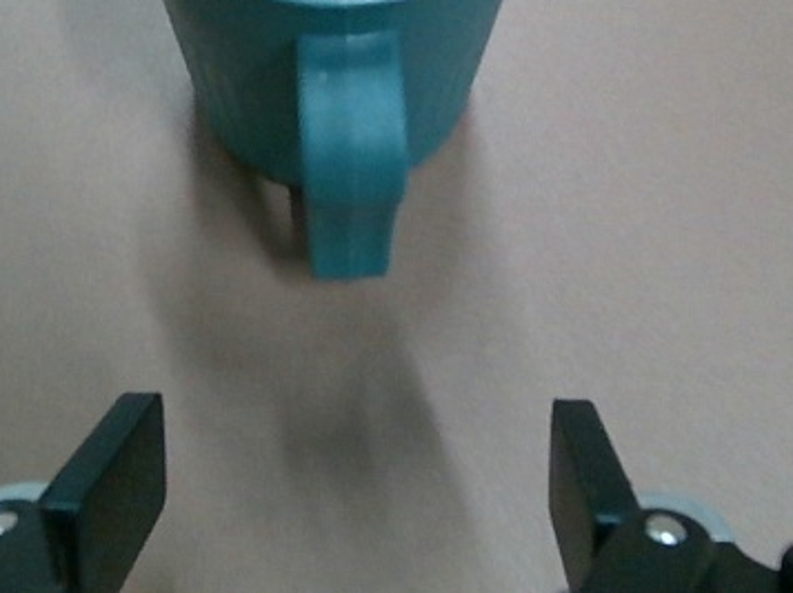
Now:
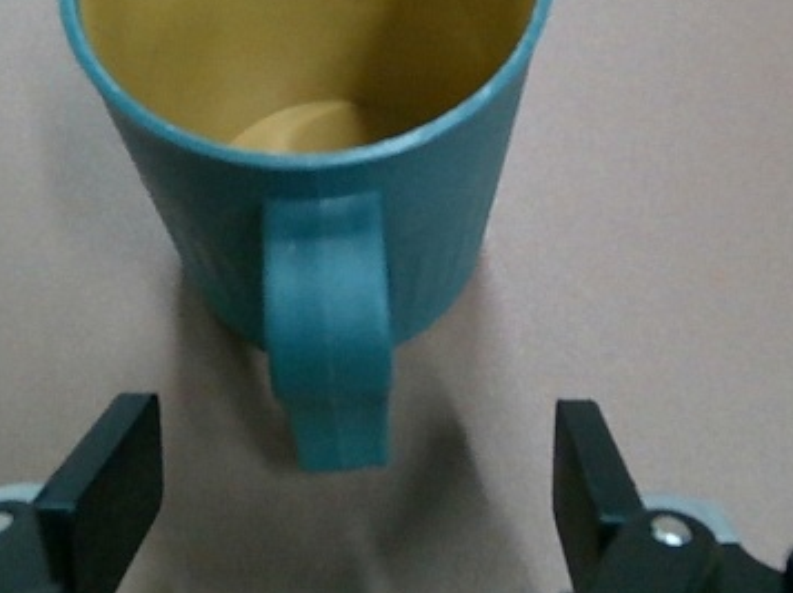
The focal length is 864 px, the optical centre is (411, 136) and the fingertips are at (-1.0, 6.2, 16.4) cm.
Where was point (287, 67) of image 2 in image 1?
out of view
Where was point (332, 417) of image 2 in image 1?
[348, 230]
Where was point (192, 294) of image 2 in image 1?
[205, 126]
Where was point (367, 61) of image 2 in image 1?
out of view
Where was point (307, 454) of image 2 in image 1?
[322, 263]
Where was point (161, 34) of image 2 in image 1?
out of view
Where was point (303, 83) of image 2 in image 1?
out of view
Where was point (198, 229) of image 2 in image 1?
[225, 61]
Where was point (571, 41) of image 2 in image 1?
out of view
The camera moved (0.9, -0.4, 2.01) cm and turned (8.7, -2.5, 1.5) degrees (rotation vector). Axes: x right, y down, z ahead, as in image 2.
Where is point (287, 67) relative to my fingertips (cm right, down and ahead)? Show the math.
In image 1: out of view, so can't triangulate
Estimated depth ≈ 22.4 cm
Right of the camera = (x − centre x) × depth / focal length = (287 − 411) × 22.4 / 864 = -3.2 cm
Down from the camera = (y − centre y) × depth / focal length = (67 − 136) × 22.4 / 864 = -1.8 cm
From the fingertips = (right, down, depth) − fingertips = (-3.2, -1.8, 22.4) − (-1.0, 6.2, 16.4) = (-2.2, -8.0, 6.0) cm
Would closing now pinch that exact spot? no
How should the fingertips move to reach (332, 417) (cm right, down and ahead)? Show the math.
In image 1: (348, 230)
Lens distortion: small
Corrected for the turn = (348, 230) rotated by (-8.7, 2.5, -1.5) degrees = (389, 367)
Shift in x = 389 − 332 = 57 px
Pixels from centre = 389 − 411 = -22 px
Depth = (focal length × move right − pixels from centre × move ahead) / shift = (864 × 0.9 − (-22) × 2.01) / 57 = (777.6 − (-44.22)) / 57 = 821.82 / 57 = 14.4 cm
Right of the camera = (x − centre x) × depth / focal length = (332 − 411) × 14.4 / 864 = -1.3 cm
Down from the camera = (y − centre y) × depth / focal length = (417 − 136) × 14.4 / 864 = 4.7 cm
From the fingertips = (right, down, depth) − fingertips = (-1.3, 4.7, 14.4) − (-1.0, 6.2, 16.4) = (-0.3, -1.5, -2.0) cm
Would closing now pinch that exact spot? maybe
